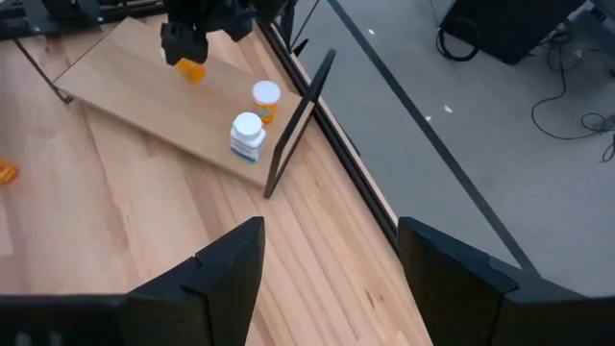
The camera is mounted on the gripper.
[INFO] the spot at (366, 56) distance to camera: 6.5 ft
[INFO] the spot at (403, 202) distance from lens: 5.2 ft
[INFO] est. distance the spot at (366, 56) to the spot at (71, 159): 6.0 ft
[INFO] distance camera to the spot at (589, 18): 7.4 ft
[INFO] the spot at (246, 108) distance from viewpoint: 1.9 ft
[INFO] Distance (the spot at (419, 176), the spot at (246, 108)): 4.4 ft
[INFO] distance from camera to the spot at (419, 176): 5.5 ft
